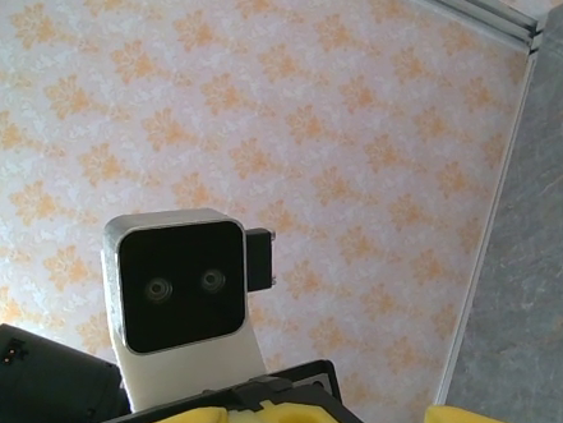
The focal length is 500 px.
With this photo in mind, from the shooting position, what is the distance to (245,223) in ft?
2.346

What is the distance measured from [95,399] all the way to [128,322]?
0.082 m

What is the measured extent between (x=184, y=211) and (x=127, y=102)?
56.1cm

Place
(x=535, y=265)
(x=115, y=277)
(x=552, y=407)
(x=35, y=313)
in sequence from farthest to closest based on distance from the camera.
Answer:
(x=35, y=313)
(x=535, y=265)
(x=552, y=407)
(x=115, y=277)

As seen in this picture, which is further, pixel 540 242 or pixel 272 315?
pixel 272 315

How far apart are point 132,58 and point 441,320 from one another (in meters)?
0.588

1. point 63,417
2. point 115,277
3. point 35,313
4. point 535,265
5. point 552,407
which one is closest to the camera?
point 115,277

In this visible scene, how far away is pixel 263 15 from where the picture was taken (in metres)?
0.726

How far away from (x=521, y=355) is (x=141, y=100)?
0.578 m

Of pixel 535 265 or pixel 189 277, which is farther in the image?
pixel 535 265

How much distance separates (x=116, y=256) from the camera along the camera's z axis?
15.4 centimetres

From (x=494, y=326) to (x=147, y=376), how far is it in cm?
54.0

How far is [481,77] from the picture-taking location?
30.69 inches

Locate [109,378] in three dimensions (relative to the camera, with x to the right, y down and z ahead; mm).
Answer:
(-78, 76, 228)

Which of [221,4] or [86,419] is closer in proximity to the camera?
[86,419]

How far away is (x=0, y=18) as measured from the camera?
67.2cm

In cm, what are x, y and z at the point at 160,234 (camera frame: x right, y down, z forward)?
(-3.8, 0.7, 15.9)

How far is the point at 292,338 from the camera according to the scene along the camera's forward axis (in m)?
0.721

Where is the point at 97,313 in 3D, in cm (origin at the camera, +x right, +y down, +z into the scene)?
(-24.4, 13.7, 67.9)

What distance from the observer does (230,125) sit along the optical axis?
71.5cm

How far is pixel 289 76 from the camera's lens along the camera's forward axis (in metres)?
0.730

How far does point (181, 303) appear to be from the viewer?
0.166 meters

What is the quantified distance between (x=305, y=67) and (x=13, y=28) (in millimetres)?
380
